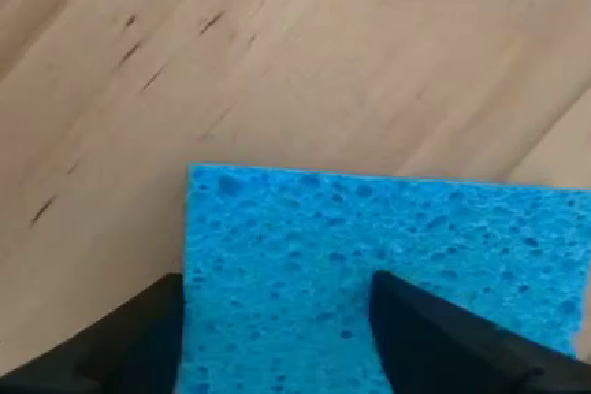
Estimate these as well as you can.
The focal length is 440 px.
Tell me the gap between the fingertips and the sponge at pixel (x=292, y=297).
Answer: about 0.6 cm
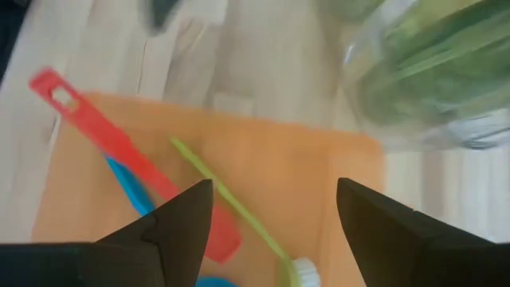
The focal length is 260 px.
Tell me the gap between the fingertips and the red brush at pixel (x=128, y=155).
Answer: about 14.3 cm
